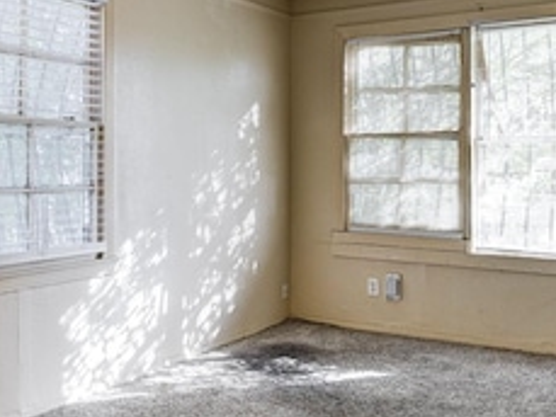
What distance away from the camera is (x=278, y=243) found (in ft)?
17.9

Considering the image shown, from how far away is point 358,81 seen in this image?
528cm

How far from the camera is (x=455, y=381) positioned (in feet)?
13.4

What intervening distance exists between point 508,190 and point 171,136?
2.16 m

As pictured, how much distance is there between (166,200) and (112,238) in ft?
1.66

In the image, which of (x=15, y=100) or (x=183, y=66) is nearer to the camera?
(x=15, y=100)

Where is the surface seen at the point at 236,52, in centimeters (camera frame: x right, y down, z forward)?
(-28, -105, 492)

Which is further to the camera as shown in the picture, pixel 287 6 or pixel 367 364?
pixel 287 6

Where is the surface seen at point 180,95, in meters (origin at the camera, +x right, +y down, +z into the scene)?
(-0.58, -0.69, 4.43)

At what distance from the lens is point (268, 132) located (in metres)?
5.28

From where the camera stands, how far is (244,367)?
4.38 metres

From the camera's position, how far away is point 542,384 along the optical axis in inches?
159

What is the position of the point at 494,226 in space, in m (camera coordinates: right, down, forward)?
(1.39, 0.11, 4.83)

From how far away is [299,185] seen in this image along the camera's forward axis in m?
5.51

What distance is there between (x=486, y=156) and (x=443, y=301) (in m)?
1.00

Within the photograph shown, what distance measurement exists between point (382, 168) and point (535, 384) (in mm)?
1796

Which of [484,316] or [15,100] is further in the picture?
[484,316]

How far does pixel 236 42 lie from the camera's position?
4912mm

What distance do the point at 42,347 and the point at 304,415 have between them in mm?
1287

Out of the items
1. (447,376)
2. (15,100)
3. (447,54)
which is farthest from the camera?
(447,54)

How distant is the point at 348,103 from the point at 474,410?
8.00 feet

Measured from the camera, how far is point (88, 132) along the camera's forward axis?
379cm

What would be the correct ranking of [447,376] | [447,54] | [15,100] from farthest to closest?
[447,54] > [447,376] > [15,100]
